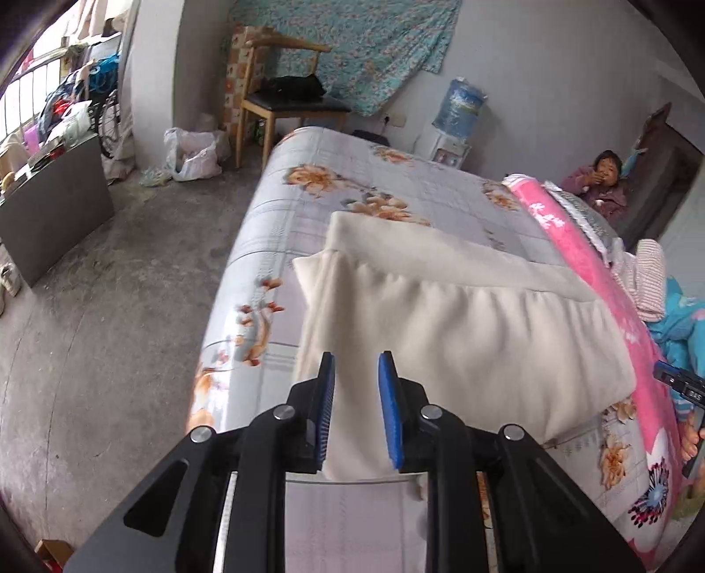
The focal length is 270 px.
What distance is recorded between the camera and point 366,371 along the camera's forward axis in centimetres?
17.4

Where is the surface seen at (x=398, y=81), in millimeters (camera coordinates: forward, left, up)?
(1289, -284, 1351)

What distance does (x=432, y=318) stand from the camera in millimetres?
217

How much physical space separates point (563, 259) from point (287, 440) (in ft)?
1.997

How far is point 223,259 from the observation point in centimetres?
84.4

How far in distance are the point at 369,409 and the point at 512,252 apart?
39.2 centimetres

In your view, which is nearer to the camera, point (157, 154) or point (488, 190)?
point (488, 190)

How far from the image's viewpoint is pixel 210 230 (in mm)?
909

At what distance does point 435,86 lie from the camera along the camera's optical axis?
1.328 m

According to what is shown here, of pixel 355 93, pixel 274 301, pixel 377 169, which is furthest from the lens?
pixel 355 93

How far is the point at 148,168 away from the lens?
1.045m

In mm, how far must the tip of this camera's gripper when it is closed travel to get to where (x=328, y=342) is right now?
43

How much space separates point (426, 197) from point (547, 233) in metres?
0.340

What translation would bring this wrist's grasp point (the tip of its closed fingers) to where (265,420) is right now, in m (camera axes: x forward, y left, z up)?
(-0.060, 0.026, -0.002)

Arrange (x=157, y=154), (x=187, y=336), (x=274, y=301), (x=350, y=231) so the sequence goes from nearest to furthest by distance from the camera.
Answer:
(x=274, y=301) < (x=350, y=231) < (x=187, y=336) < (x=157, y=154)

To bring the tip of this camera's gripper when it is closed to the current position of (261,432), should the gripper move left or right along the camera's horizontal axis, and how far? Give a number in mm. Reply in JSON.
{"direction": "left", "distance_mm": 25}

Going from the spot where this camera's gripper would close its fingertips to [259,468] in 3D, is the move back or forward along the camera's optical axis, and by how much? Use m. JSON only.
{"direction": "back", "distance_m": 0.077}

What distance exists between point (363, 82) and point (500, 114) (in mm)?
1007

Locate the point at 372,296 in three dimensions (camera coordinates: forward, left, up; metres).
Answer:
(0.213, -0.016, 0.000)

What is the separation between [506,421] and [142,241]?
1148mm

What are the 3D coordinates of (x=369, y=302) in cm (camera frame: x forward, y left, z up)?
(20.9, -1.2, -0.5)

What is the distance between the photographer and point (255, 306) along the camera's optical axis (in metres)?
0.212

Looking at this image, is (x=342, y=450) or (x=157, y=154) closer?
(x=342, y=450)

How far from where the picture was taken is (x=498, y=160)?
1.706 metres

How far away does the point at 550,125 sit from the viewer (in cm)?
139.2

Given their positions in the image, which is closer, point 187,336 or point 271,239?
point 271,239

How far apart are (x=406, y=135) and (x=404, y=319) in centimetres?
185.6
